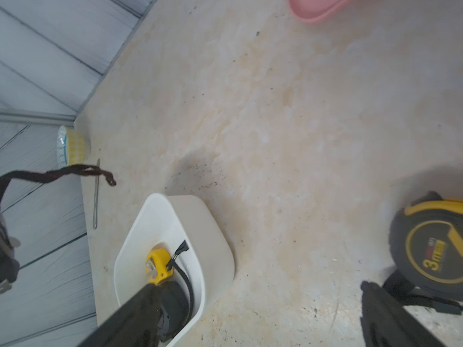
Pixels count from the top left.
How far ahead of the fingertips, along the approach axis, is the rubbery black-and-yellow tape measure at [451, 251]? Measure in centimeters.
4.2 centimeters.
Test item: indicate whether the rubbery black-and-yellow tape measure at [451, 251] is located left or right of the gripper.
Right.
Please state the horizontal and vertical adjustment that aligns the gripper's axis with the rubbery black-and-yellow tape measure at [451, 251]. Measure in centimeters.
Right 12.0 centimeters, then down 2.5 centimeters.
